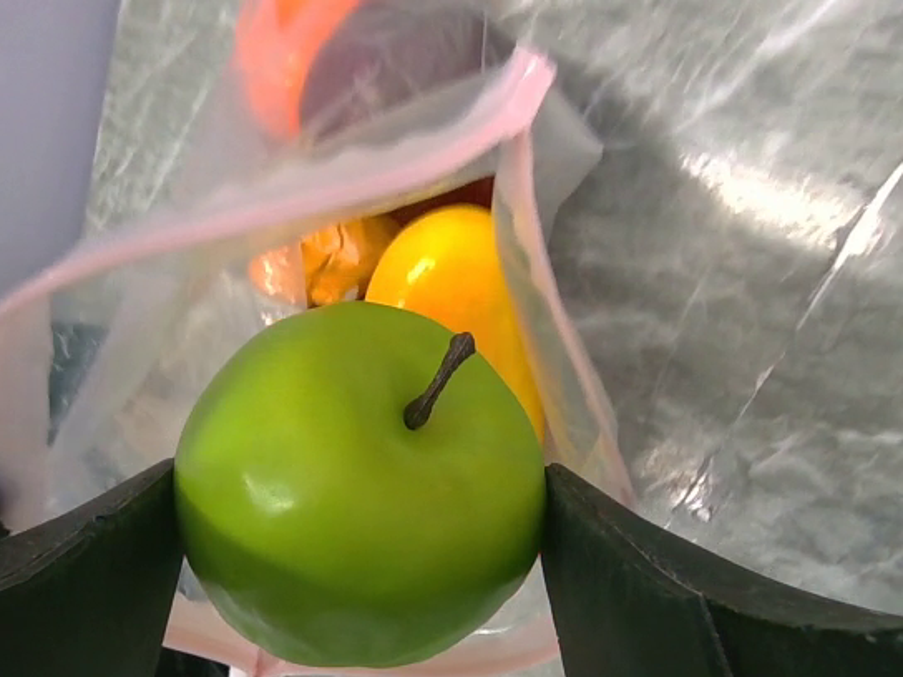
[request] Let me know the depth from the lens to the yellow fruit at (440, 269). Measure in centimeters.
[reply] Approximately 19.4 centimeters.
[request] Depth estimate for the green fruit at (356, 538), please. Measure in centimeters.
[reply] Approximately 10.9 centimeters.
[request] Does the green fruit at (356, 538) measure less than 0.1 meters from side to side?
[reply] Yep.
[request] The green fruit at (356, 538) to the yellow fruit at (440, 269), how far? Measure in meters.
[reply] Approximately 0.106 meters.
